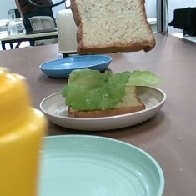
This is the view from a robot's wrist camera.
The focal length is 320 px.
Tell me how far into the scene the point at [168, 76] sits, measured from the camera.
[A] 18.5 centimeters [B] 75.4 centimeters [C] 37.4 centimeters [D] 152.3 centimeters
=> B
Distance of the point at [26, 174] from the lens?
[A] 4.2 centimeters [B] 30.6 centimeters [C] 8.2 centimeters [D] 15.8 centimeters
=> C
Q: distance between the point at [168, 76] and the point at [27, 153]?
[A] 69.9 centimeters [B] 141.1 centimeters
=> A
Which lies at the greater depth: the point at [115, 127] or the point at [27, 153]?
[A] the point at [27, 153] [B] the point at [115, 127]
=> B
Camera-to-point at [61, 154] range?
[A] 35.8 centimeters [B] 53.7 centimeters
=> A
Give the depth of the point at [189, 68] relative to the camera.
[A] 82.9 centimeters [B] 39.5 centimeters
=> A
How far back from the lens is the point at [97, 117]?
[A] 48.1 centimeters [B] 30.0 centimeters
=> A
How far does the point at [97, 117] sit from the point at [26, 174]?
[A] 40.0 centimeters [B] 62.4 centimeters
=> A
